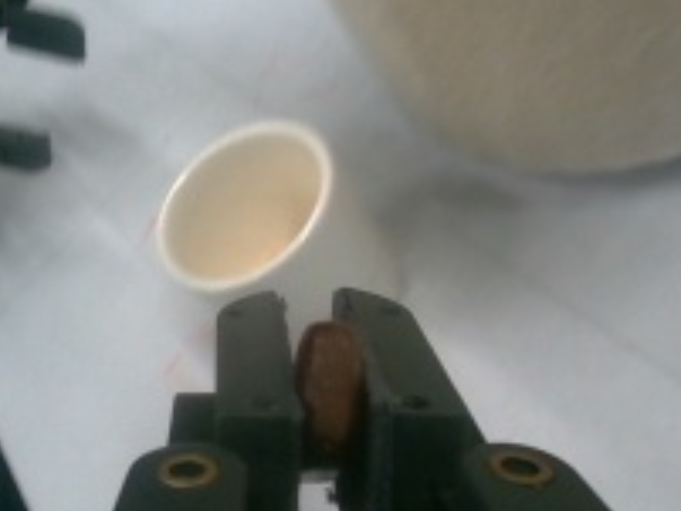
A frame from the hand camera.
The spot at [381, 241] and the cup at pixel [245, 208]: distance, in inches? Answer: about 2.0 inches
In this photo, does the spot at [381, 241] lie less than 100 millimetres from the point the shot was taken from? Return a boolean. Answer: false
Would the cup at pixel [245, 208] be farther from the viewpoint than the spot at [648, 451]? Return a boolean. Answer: true
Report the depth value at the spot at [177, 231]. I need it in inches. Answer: about 9.6 inches
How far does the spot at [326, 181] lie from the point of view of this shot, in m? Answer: about 0.223 metres
